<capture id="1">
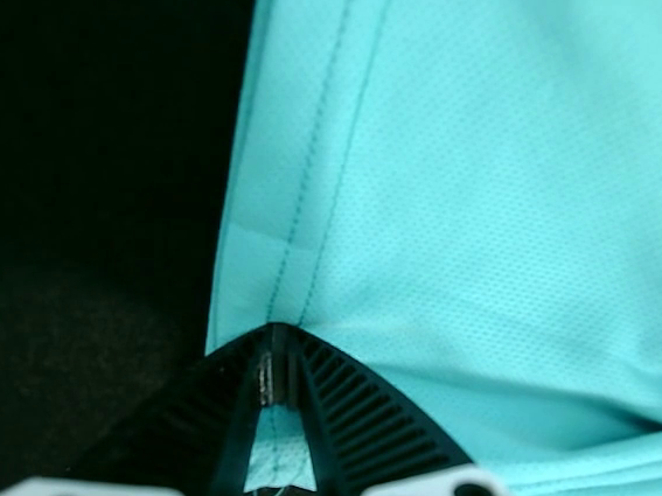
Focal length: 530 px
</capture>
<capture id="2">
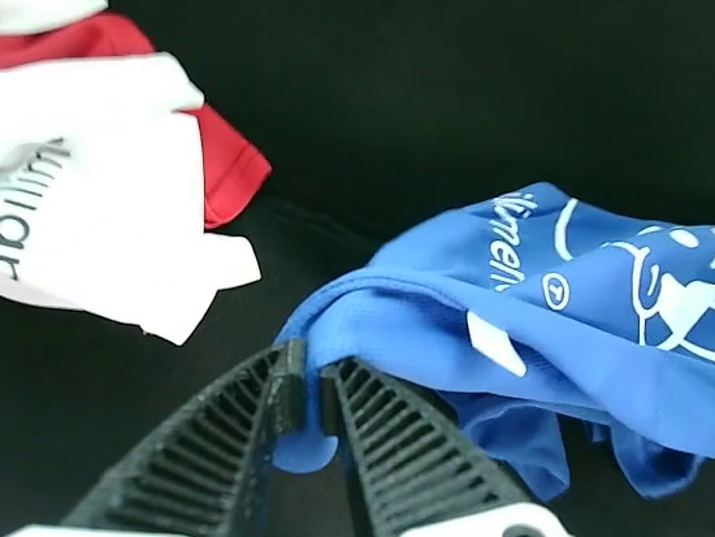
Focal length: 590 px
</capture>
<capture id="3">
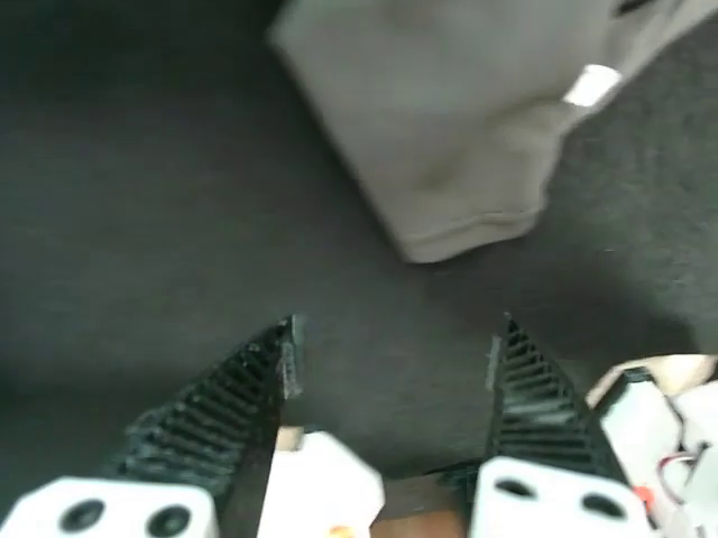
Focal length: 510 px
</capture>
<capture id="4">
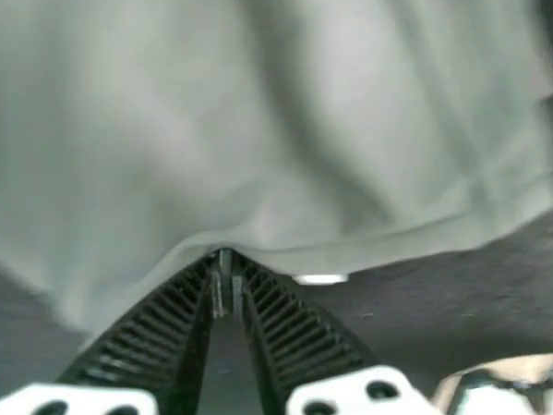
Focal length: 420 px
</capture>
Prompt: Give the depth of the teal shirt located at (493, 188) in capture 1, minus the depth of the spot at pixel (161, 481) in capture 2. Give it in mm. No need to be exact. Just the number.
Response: 46

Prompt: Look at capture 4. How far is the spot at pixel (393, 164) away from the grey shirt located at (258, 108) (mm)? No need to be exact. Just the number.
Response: 53

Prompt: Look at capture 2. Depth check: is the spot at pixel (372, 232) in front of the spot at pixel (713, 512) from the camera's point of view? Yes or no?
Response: no

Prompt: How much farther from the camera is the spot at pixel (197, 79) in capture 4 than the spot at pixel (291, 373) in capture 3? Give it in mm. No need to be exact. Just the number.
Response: 23

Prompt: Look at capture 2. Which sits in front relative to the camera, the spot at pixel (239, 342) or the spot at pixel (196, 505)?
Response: spot at pixel (196, 505)

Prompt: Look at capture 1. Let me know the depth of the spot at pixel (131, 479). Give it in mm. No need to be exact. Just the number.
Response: 82

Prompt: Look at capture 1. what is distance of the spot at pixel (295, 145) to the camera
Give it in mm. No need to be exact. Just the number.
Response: 124

